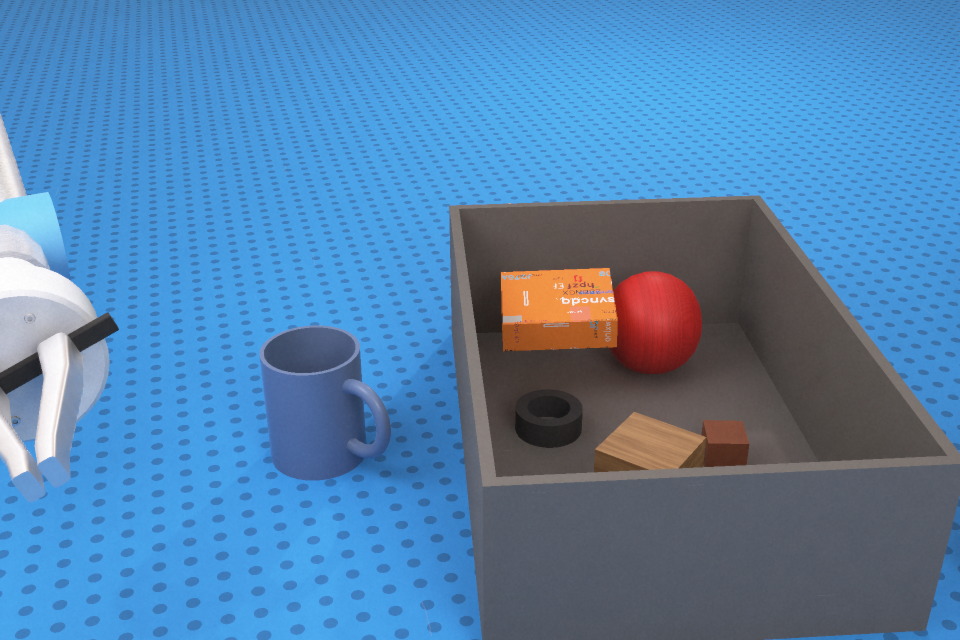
Next: the block near (725, 443) or pixel (49, 39), which is closer to the camera?

block near (725, 443)

Next: pixel (303, 439) or pixel (174, 322), which is closer to the camera?

pixel (303, 439)

Next: the box near (558, 310) or pixel (686, 605), which is closer to the camera?

pixel (686, 605)

Next: the mug near (318, 403) or pixel (569, 80), which is closer to the camera?

mug near (318, 403)

Guess how far pixel (147, 110) is from the lens. (in inches) A rough figure will do.

60

How far is it from the box near (558, 310) over to the block near (725, 443) in inches? A rough figure will do.

6

Looking at this photo, what's the depth of pixel (265, 109) in inches? A rough figure will do.

60

